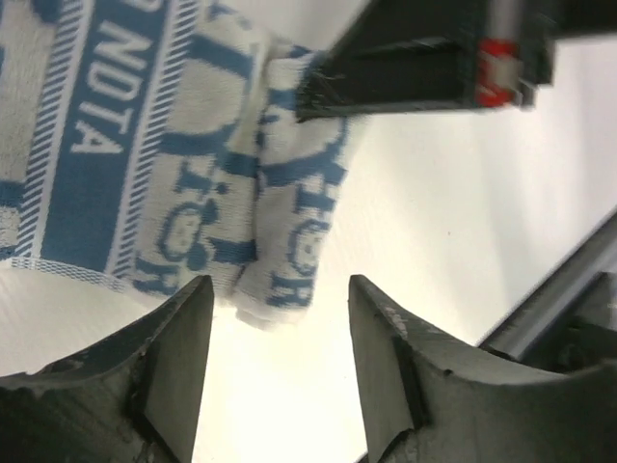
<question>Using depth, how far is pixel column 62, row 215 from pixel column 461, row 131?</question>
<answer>Estimated: 25.2 cm.</answer>
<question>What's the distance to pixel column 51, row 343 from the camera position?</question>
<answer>It's about 16.5 cm away.</answer>
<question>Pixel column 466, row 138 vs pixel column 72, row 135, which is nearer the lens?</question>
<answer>Pixel column 72, row 135 is the nearer one.</answer>
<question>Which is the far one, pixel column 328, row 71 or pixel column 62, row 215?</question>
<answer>Pixel column 328, row 71 is the more distant one.</answer>
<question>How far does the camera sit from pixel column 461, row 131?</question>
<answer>I'd estimate 29.4 cm.</answer>
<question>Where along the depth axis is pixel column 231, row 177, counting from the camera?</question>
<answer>About 19.4 cm from the camera.</answer>
